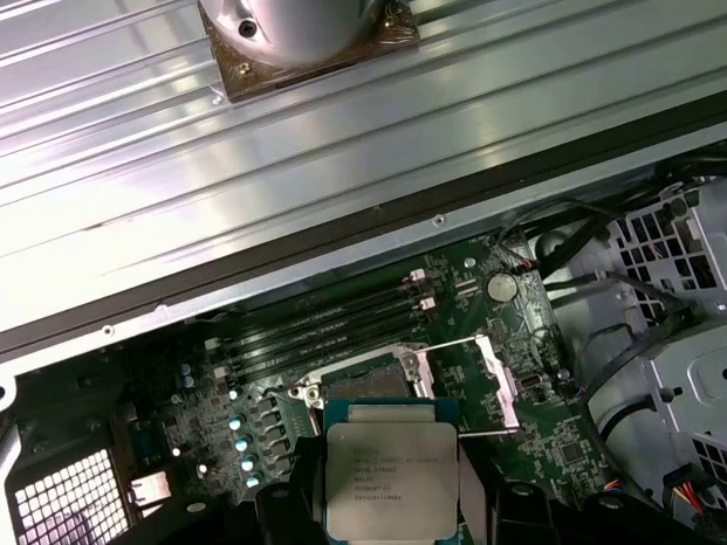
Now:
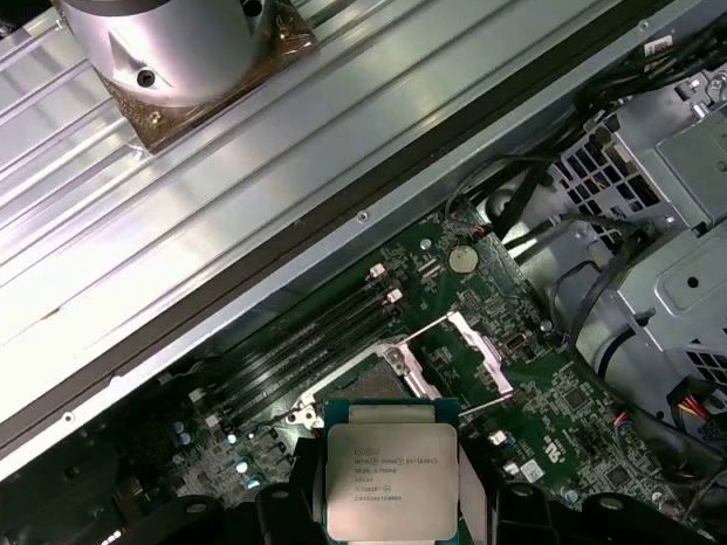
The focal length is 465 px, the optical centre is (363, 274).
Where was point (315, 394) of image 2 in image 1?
[323, 376]
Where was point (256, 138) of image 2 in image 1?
[330, 117]
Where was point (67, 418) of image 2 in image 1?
[106, 330]
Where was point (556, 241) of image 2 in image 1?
[595, 296]
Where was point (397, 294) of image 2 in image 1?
[430, 302]
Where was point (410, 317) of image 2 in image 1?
[436, 328]
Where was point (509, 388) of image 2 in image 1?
[515, 424]
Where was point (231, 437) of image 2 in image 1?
[232, 394]
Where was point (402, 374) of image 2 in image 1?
[412, 381]
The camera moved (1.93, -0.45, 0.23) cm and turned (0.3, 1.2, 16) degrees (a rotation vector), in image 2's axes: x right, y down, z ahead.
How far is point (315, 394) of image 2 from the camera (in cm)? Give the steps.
In image 1: (323, 376)
Lens distortion: small
Without the rotation = (323, 376) rotated by (-0.3, -1.2, -16) degrees = (343, 387)
Disparity in x = 343 - 315 = 28 px
Pixels from centre = 343 - 363 = -20 px
Depth = (focal length * move right - pixels from centre * move ahead) / disparity = (465 * 1.93 - (-20) * 0.23) / 28 = (897.45 - (-4.6)) / 28 = 902.05 / 28 = 32.2 cm
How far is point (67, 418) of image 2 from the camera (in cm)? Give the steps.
In image 1: (106, 330)
Lens distortion: small
Without the rotation = (106, 330) rotated by (-0.3, -1.2, -16) degrees = (119, 404)
Disparity in x = 119 - 67 = 52 px
Pixels from centre = 119 - 363 = -244 px
Depth = (focal length * move right - pixels from centre * move ahead) / disparity = (465 * 1.93 - (-244) * 0.23) / 52 = (897.45 - (-56.12)) / 52 = 953.57 / 52 = 18.3 cm
